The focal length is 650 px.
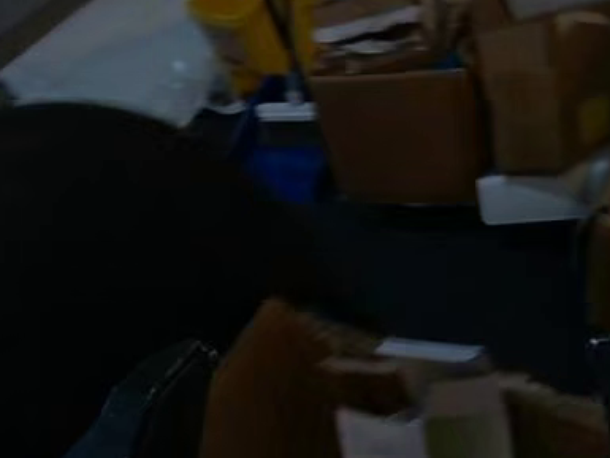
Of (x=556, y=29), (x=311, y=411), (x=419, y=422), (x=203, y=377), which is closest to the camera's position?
(x=203, y=377)

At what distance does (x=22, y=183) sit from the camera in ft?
1.183

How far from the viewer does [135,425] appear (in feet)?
0.262

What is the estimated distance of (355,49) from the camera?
39.96 inches

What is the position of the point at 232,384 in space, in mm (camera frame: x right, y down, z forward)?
(-42, 91, 382)

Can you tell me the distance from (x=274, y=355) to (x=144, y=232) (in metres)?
0.107

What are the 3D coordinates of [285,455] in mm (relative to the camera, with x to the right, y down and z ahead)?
(-12, 150, 425)

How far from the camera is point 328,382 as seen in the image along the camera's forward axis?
393 mm

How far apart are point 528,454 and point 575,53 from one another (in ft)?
2.267

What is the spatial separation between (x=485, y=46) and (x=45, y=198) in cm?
73.6

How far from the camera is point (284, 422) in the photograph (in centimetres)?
41.8

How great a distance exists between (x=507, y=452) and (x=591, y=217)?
389 millimetres

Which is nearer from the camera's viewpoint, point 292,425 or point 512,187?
point 292,425

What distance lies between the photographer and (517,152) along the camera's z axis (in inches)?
37.96

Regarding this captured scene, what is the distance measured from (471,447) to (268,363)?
13.3 centimetres

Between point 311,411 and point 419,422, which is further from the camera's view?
point 311,411

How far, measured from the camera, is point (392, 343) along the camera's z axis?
1.199 ft

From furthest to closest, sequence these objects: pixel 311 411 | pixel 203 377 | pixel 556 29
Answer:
pixel 556 29
pixel 311 411
pixel 203 377

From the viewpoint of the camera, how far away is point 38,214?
1.195 ft

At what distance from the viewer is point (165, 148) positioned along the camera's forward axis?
38.7cm

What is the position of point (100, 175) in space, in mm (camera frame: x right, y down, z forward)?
(-112, -29, 375)

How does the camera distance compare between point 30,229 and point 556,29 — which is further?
point 556,29

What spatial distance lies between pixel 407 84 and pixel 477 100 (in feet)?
0.352
